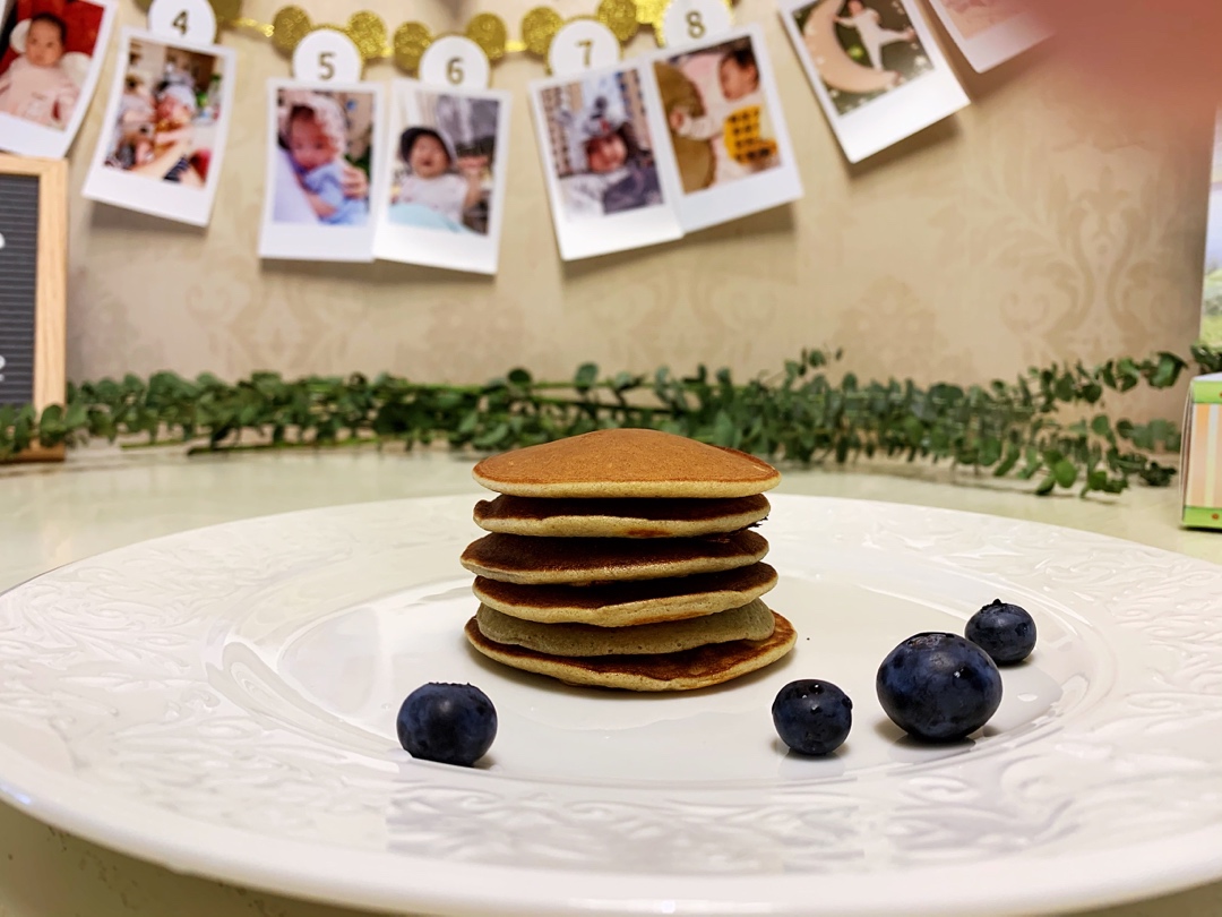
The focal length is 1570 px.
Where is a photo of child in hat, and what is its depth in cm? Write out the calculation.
Position in the image: (601, 146)
Endpoints: (588, 78), (614, 212)
Span in the image = √((614 − 588)² + (212 − 78)²) = 136 px
Physical span ≈ 5.6 cm
Distance = focal length × physical span ÷ span in the image = 1570 × 5.6 ÷ 136 = 64.6 cm
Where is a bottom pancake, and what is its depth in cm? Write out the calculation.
Position in the image: (647, 666)
Endpoints: (479, 651), (792, 648)
Span in the image = √((792 − 479)² + (651 − 648)²) = 313 px
Physical span ≈ 7.2 cm
Distance = focal length × physical span ÷ span in the image = 1570 × 7.2 ÷ 313 = 36.1 cm
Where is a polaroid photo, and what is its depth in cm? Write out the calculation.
Position in the image: (726, 128)
Endpoints: (712, 41), (738, 216)
Span in the image = √((738 − 712)² + (216 − 41)²) = 177 px
Physical span ≈ 7.2 cm
Distance = focal length × physical span ÷ span in the image = 1570 × 7.2 ÷ 177 = 63.9 cm
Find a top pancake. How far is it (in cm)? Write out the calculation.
Position in the image: (626, 469)
Endpoints: (474, 469), (780, 473)
Span in the image = √((780 − 474)² + (473 − 469)²) = 306 px
Physical span ≈ 7.2 cm
Distance = focal length × physical span ÷ span in the image = 1570 × 7.2 ÷ 306 = 36.9 cm
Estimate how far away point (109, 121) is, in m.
0.623
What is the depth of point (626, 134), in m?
0.645
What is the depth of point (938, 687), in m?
0.325
